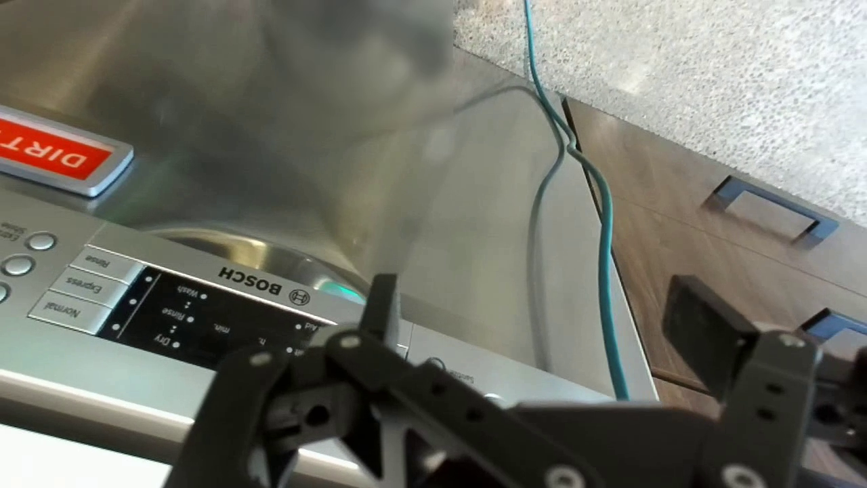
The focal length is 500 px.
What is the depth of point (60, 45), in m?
0.401
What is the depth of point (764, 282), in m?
0.618
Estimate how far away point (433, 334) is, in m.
0.311
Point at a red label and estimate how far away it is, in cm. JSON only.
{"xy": [51, 154], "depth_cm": 30.4}
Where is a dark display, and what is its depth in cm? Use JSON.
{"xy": [202, 318], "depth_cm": 25.9}
